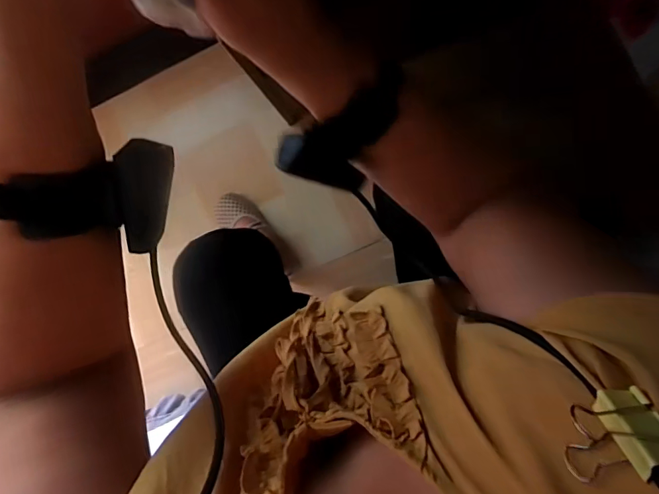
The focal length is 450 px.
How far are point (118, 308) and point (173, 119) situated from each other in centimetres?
93.4

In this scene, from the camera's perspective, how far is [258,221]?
1068 mm

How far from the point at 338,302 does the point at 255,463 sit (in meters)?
0.22

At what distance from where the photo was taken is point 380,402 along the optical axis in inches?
10.88

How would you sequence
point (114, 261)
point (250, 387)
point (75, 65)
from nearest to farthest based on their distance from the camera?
point (75, 65), point (114, 261), point (250, 387)

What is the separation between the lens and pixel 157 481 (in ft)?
0.84

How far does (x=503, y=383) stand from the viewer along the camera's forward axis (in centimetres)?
22.9

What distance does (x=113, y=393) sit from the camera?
326 mm

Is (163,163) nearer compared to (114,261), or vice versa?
(163,163)

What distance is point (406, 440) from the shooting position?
247 millimetres

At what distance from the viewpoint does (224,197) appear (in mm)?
1074

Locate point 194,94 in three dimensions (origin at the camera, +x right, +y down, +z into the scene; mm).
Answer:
(-351, -392, 1152)

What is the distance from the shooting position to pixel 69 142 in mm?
251

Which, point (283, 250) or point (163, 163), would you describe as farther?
point (283, 250)

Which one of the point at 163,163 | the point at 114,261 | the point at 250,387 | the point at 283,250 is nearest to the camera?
the point at 163,163

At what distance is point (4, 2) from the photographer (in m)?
0.20

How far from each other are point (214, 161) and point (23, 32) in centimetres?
98.2

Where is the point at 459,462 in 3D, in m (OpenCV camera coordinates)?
(0.063, 0.105, 0.224)

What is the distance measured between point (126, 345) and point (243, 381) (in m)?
0.10

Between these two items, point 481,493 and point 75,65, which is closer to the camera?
point 481,493

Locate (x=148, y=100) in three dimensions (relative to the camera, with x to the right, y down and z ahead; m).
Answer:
(-0.469, -0.376, 1.144)

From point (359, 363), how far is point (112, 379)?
18.4cm

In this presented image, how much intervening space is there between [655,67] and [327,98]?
513mm
